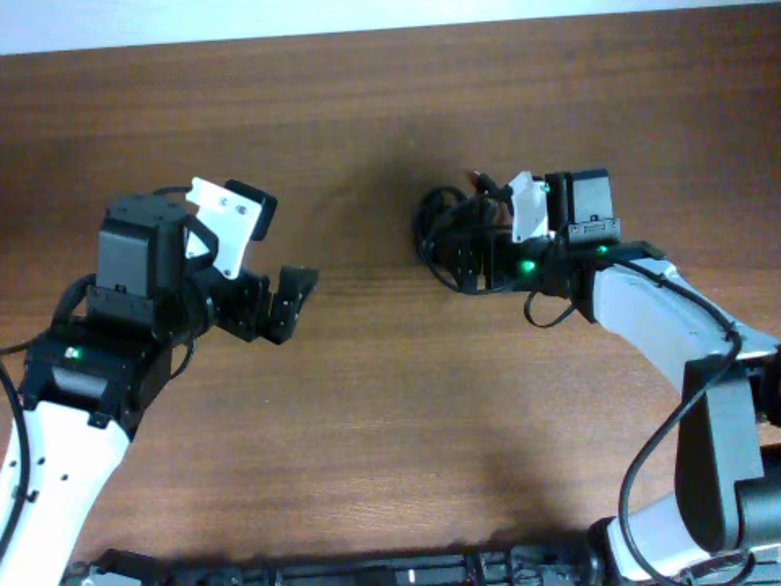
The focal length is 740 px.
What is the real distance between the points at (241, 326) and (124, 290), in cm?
14.0
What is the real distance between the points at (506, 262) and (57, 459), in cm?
52.9
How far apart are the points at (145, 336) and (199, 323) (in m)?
0.07
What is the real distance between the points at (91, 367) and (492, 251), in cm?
47.5
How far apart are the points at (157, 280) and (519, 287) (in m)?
0.45
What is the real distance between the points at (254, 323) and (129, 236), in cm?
16.0
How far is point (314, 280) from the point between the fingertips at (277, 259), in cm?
5.3
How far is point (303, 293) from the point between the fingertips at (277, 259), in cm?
5.6
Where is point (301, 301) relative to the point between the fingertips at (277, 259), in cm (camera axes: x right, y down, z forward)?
2.6, 4.1, -4.3
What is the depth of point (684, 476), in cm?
49.7
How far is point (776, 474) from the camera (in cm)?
46.1
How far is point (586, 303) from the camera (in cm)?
67.0
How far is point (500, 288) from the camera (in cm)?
82.0
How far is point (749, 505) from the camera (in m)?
0.45
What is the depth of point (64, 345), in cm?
49.5
